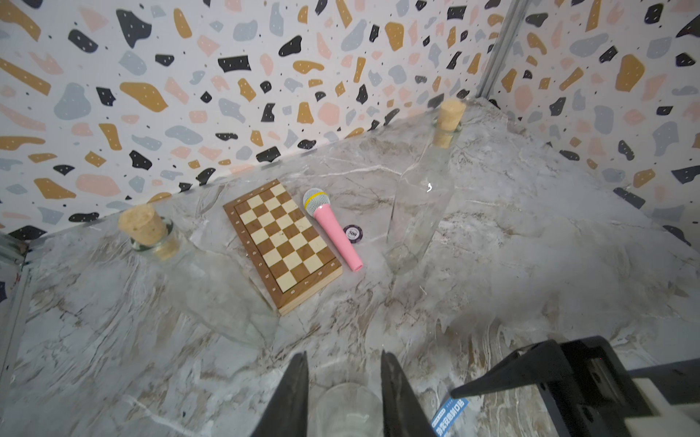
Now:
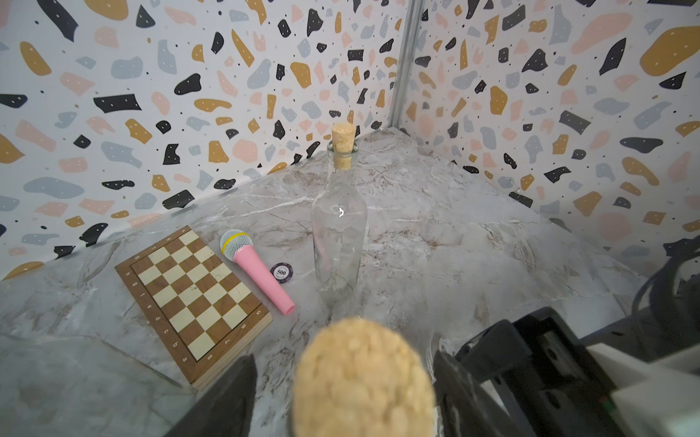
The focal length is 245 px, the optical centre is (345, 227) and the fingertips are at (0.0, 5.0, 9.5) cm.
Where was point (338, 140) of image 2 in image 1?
[445, 118]
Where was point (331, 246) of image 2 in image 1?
[406, 218]
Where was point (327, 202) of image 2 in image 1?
[417, 176]
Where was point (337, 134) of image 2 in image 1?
[445, 111]
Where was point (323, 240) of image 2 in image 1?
[401, 211]
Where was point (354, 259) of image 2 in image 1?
[423, 233]
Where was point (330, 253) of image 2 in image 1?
[404, 224]
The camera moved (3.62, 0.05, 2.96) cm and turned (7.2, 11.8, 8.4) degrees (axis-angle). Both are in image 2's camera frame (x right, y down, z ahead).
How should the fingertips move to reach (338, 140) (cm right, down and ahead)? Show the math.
In image 1: (445, 118)
Lens distortion: small
Corrected for the turn = (445, 118) rotated by (-7.2, -11.8, -8.4) degrees = (374, 149)
Disparity in x = 374 − 338 = 36 px
Pixels from centre = 374 − 345 = 29 px
Depth = (focal length × move right − pixels from centre × move ahead) / disparity = (245 × 3.62 − 29 × 2.96) / 36 = (886.9 − 85.84) / 36 = 801.06 / 36 = 22.3 cm
Right of the camera ≈ -0.6 cm
Down from the camera ≈ -7.4 cm
Offset = (right, down, depth) − fingertips = (-0.6, -7.4, 22.3) − (0.0, 5.0, 9.5) = (-0.6, -12.4, 12.8) cm
Between the fingers? no
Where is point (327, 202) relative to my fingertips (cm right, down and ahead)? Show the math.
In image 1: (417, 176)
Lens distortion: small
Corrected for the turn = (417, 176) rotated by (-7.2, -11.8, -8.4) degrees = (358, 203)
Disparity in x = 358 − 327 = 31 px
Pixels from centre = 358 − 345 = 13 px
Depth = (focal length × move right − pixels from centre × move ahead) / disparity = (245 × 3.62 − 13 × 2.96) / 31 = (886.9 − 38.48) / 31 = 848.42 / 31 = 27.4 cm
Right of the camera ≈ -2.0 cm
Down from the camera ≈ -2.6 cm
Offset = (right, down, depth) − fingertips = (-2.0, -2.6, 27.4) − (0.0, 5.0, 9.5) = (-2.0, -7.6, 17.9) cm
Between the fingers? no
